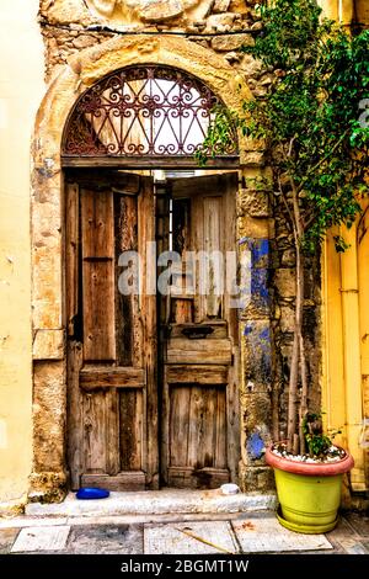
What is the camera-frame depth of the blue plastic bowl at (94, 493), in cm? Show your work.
Opposite edges: (75, 493), (109, 493)
Real size parallel to the image plane ≈ 25.7 cm
Apparent size = 109 - 75 = 34 px
Focal length ≈ 530 px
Distance = focal length * real size / apparent size = 530 * 25.7 / 34 = 400.6 cm
